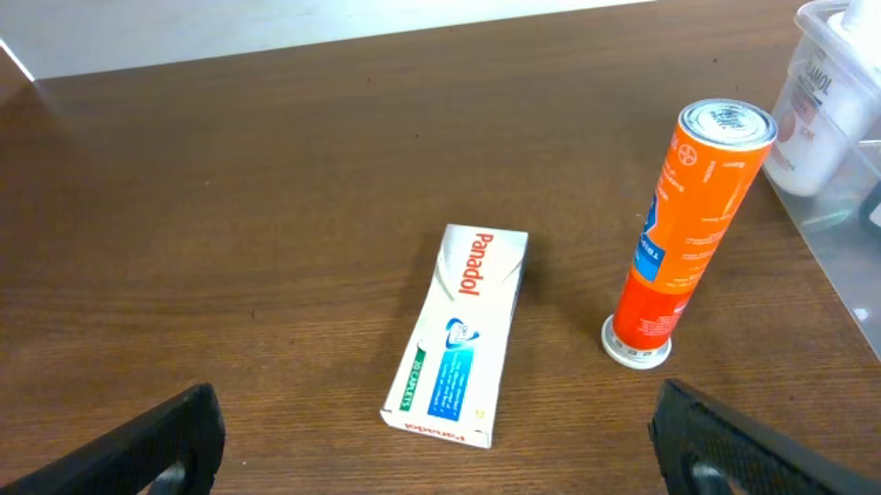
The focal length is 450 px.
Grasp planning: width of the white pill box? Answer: 46 millimeters
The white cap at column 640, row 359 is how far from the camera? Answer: 227 millimeters, roughly.
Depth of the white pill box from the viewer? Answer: About 203 millimeters.
